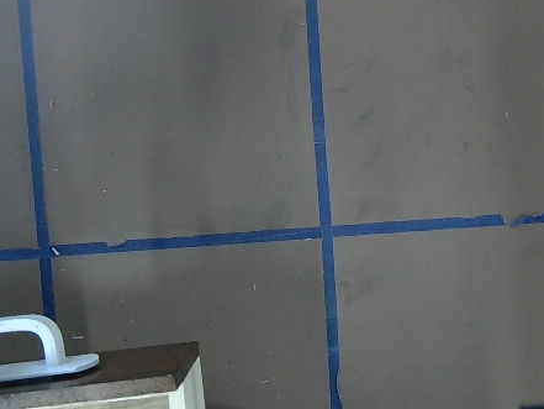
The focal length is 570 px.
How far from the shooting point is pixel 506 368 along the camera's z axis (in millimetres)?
493

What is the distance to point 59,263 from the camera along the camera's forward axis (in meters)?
0.501

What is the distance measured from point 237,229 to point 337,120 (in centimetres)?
12.7

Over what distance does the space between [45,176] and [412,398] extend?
14.65 inches

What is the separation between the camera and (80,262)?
1.642 ft

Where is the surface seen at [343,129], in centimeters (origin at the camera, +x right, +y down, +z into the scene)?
(6.1, -6.4, 48.9)

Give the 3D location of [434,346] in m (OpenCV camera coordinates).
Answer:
(0.142, 0.124, 0.494)

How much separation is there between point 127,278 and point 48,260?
69 mm

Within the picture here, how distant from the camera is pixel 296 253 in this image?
0.495 m

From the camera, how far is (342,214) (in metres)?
0.492

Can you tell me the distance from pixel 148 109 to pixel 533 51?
0.332 m

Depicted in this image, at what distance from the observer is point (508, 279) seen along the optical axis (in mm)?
490

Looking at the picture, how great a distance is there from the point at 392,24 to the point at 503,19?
95 millimetres

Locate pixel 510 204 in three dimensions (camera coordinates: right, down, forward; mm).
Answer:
(206, 0, 487)

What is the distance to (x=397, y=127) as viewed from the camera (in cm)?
48.8

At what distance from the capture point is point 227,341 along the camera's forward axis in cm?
49.9

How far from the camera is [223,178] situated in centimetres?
49.4

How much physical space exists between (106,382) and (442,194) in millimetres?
306
